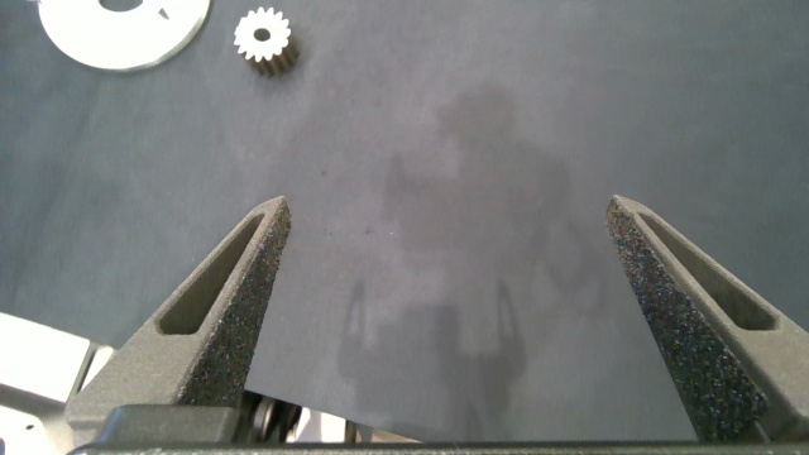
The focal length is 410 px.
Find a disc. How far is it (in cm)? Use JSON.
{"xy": [127, 46], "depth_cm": 32.7}
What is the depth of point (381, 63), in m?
0.329
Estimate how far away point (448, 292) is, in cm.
30.1
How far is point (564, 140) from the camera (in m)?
0.316
